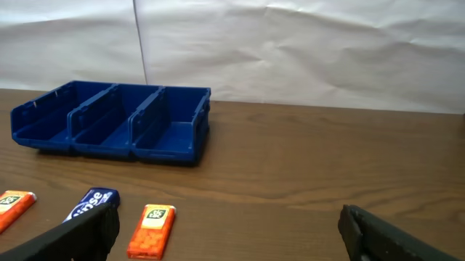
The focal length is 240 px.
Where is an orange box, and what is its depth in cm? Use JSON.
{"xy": [146, 249], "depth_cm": 24.6}
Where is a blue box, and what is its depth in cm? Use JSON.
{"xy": [104, 119], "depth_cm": 43.4}
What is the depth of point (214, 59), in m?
0.535
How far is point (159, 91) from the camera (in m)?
0.432
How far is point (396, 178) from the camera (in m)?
0.381
